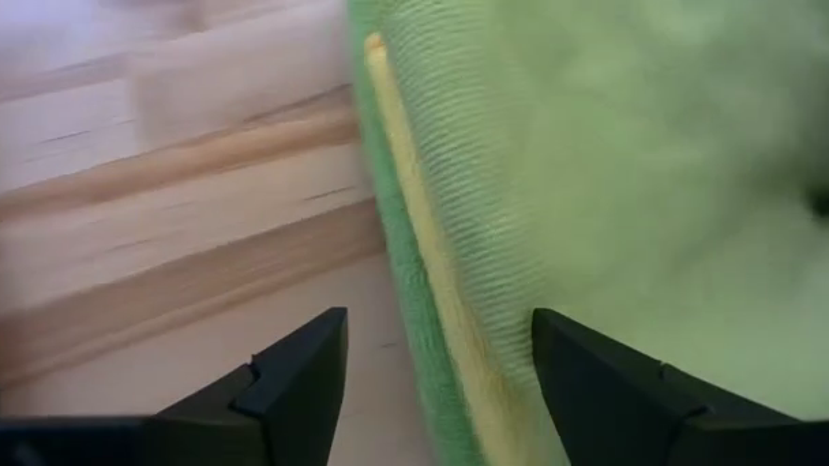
- how should the end effector move to reach the green towel near 461,465, relative to itself
A: right by 0.9 centimetres, down by 5.5 centimetres, forward by 1.0 centimetres B: right by 0.9 centimetres, up by 5.5 centimetres, forward by 1.0 centimetres
- A
